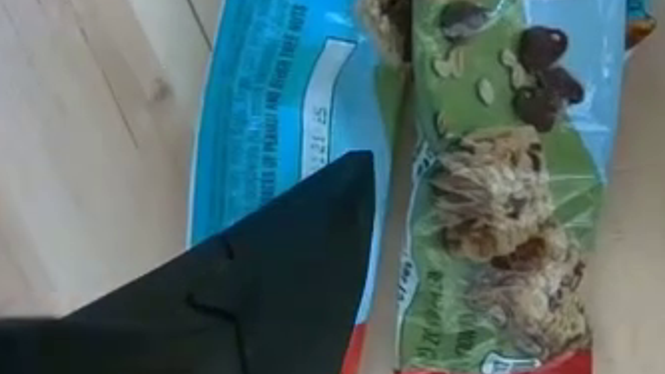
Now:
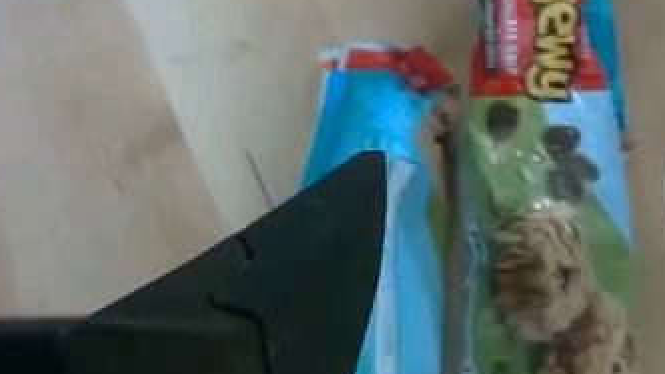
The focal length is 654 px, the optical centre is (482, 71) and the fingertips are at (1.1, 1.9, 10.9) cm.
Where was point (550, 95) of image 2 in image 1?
out of view
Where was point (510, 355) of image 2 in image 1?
[445, 266]
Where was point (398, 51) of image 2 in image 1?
out of view
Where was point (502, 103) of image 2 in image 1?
[459, 1]
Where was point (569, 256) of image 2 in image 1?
[523, 189]
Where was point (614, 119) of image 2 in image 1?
[622, 10]
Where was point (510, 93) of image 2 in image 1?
out of view
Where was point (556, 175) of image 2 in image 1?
[525, 91]
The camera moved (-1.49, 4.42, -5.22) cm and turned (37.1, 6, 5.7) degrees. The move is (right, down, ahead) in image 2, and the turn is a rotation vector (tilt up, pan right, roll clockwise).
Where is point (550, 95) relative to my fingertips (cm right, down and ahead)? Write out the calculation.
Same point in image 1: out of view, so can't triangulate
Depth by eye ≈ 13.7 cm
Right of the camera = (x − centre x) × depth ÷ focal length = (550 − 482) × 13.7 ÷ 654 = 1.4 cm
Down from the camera = (y − centre y) × depth ÷ focal length = (95 − 71) × 13.7 ÷ 654 = 0.5 cm
Offset = (right, down, depth) − fingertips = (1.4, 0.5, 13.7) − (1.1, 1.9, 10.9) = (0.3, -1.4, 2.8) cm
Between the fingers? no
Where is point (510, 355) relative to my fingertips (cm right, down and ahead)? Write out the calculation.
Same point in image 1: (445, 266)
Lens distortion: small
With the camera's turn undone = (445, 266) rotated by (-37.1, -6, -5.7) degrees = (391, 981)
Disparity in y = 981 − 355 = 626 px
Pixels from centre = 981 − 71 = 910 px
Depth = (focal length × move down − pixels from centre × move ahead) ÷ disparity = (654 × 4.42 − 910 × (-5.22)) ÷ 626 = (2890.68 − (-4750.2)) ÷ 626 = 7640.88 ÷ 626 = 12.2 cm
Right of the camera = (x − centre x) × depth ÷ focal length = (510 − 482) × 12.2 ÷ 654 = 0.5 cm
Down from the camera = (y − centre y) × depth ÷ focal length = (355 − 71) × 12.2 ÷ 654 = 5.3 cm
Offset = (right, down, depth) − fingertips = (0.5, 5.3, 12.2) − (1.1, 1.9, 10.9) = (-0.6, 3.4, 1.3) cm
Between the fingers? no
